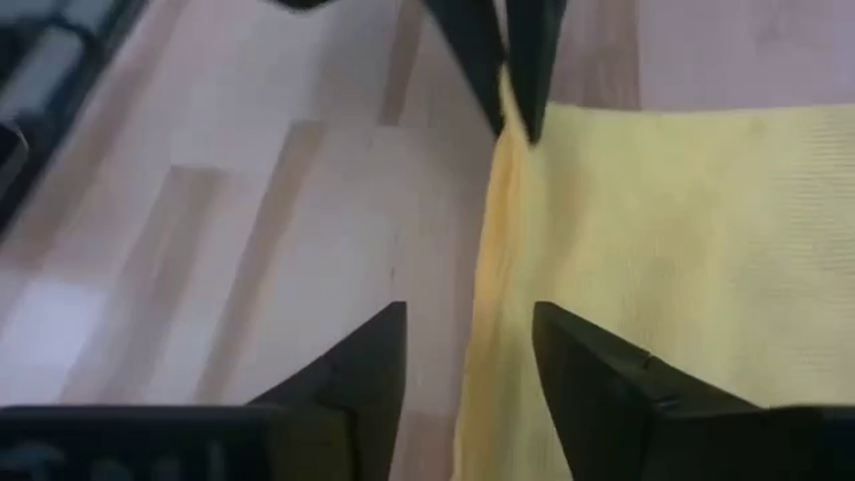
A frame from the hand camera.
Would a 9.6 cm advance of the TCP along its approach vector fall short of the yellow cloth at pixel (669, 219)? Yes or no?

No

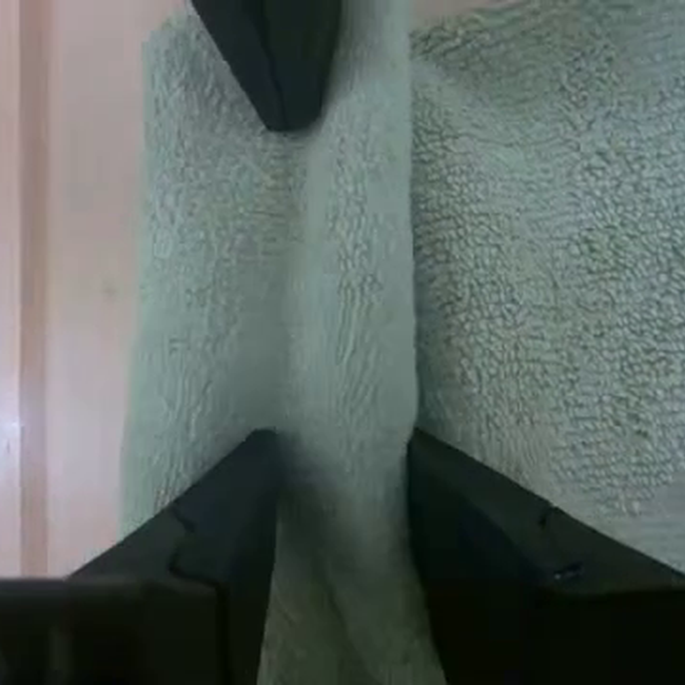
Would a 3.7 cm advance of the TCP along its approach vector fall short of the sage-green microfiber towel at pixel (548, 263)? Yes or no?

No

